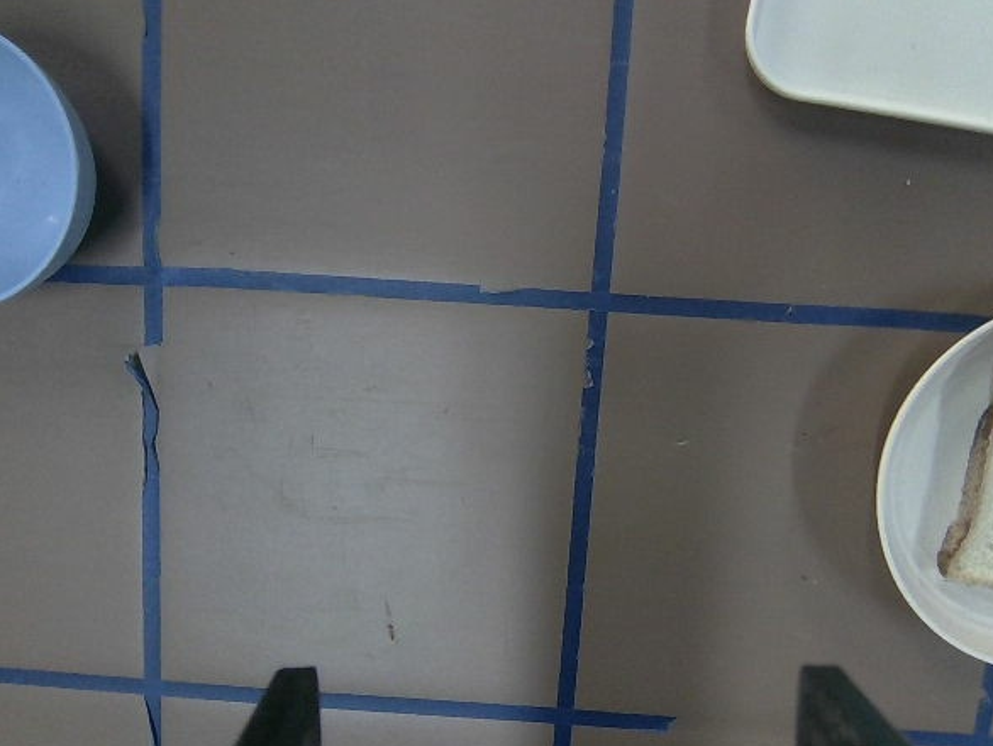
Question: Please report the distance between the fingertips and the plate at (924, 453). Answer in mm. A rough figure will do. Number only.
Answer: 341

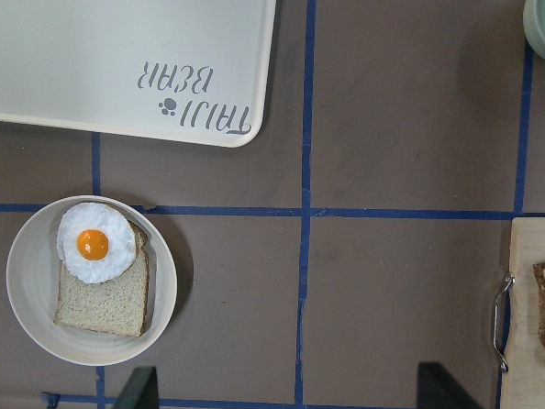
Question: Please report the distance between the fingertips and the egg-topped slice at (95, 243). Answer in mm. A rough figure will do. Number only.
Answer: 368

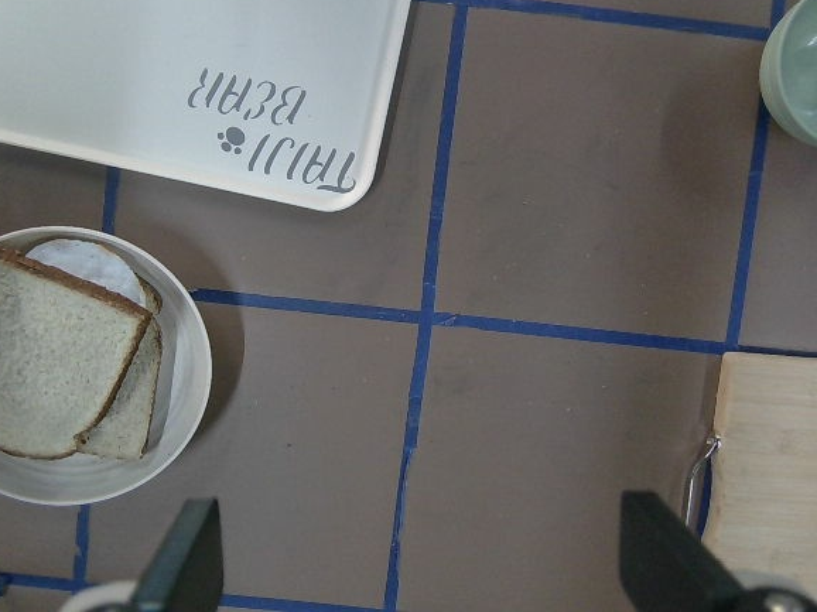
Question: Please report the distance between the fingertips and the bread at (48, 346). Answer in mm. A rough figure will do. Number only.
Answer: 375

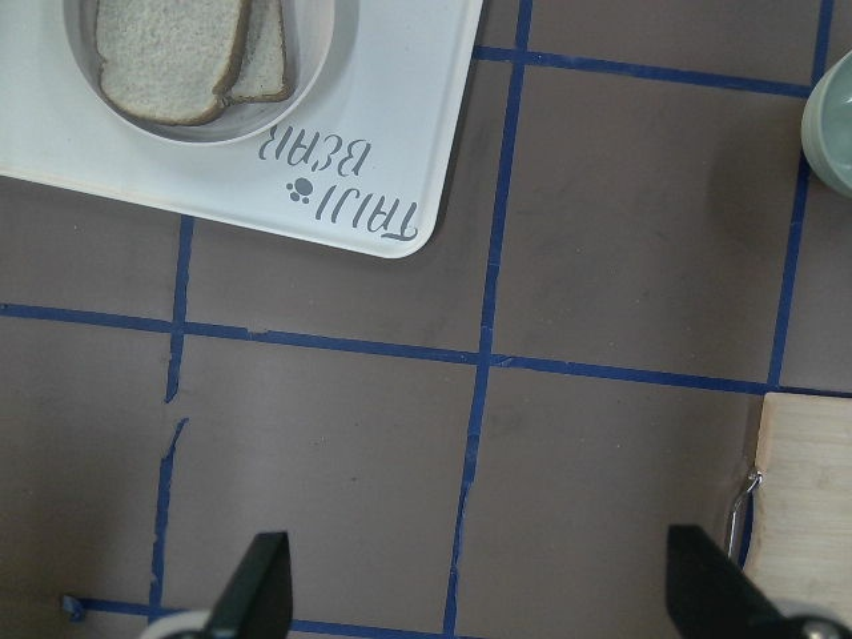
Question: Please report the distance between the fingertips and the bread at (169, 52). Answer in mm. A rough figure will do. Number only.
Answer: 426

